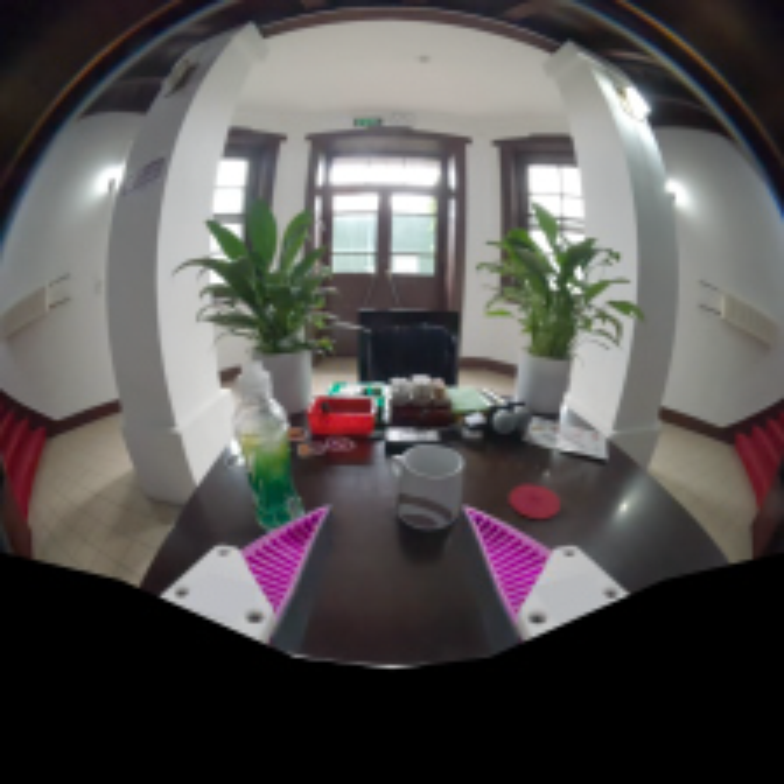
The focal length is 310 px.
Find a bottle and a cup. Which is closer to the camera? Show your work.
Bottle: at (267, 460), depth ≈ 32.3 cm
Cup: at (428, 484), depth ≈ 37.0 cm
Depths: 32.3 < 37.0
Closer: bottle
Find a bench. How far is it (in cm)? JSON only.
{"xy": [386, 579], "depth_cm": 30.9}
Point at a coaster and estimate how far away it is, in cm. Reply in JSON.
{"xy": [537, 505], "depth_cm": 42.2}
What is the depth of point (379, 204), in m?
3.240
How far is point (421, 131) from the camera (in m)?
2.597
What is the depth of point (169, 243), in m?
0.921
